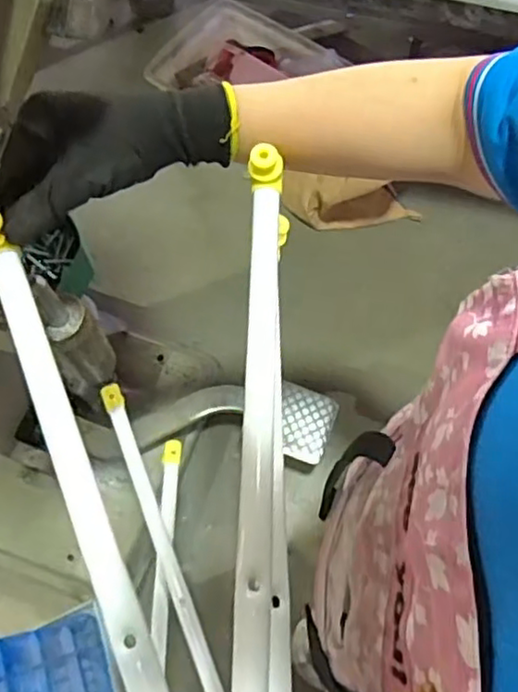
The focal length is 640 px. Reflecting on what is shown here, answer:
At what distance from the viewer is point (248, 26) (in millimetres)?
1718

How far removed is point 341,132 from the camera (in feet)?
1.204

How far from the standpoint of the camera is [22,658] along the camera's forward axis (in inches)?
35.88

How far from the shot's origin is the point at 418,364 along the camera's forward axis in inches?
57.61

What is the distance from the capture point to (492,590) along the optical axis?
0.219 m

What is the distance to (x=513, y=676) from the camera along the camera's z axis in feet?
0.687

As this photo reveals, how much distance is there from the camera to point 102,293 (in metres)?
1.494

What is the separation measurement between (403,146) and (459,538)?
0.229m

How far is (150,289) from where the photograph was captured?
1526mm

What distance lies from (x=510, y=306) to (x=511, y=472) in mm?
65

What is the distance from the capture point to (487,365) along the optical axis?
0.241 meters

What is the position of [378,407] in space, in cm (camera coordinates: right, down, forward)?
(26.2, 11.8, 141.8)

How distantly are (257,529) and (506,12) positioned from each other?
0.739 meters

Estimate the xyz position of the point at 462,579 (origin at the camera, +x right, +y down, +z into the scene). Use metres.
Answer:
(0.069, 0.074, 0.231)

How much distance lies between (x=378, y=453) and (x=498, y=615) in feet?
0.840

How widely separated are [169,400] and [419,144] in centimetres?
102.9

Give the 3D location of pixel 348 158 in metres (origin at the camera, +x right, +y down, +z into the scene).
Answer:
(0.056, -0.117, 0.380)
